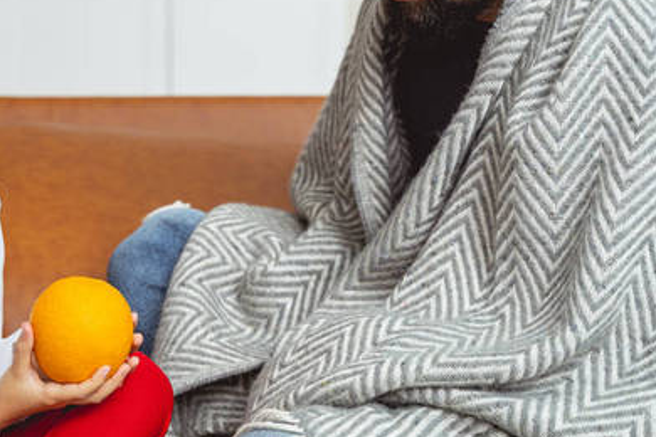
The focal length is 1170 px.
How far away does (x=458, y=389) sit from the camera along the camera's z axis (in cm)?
120

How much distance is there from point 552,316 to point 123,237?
75 cm

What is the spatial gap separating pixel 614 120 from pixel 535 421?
32 centimetres

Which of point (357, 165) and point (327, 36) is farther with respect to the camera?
point (327, 36)

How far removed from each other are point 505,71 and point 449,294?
0.26 meters

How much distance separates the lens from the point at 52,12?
373 centimetres

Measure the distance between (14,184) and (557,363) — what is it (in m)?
0.93

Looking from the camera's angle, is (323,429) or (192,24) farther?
(192,24)

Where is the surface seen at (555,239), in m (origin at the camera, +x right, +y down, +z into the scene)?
(0.24, 0.02, 1.24)

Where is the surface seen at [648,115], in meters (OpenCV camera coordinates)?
(0.32, -0.10, 1.20)

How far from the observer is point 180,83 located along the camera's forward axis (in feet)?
12.8

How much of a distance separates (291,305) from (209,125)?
55cm

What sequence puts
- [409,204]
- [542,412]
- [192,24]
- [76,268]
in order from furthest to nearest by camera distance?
[192,24]
[76,268]
[409,204]
[542,412]

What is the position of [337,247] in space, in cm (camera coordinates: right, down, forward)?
(1, 4, 155)

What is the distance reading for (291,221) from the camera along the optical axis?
5.57 ft

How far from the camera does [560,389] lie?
117 cm

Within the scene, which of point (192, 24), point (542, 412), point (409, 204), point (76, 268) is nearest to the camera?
point (542, 412)

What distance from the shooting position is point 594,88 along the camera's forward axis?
1.24 m

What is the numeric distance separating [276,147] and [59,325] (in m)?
0.94

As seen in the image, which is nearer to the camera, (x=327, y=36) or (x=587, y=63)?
(x=587, y=63)

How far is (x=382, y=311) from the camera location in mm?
1313

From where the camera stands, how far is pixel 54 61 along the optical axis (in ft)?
12.3

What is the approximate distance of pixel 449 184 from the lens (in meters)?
1.37
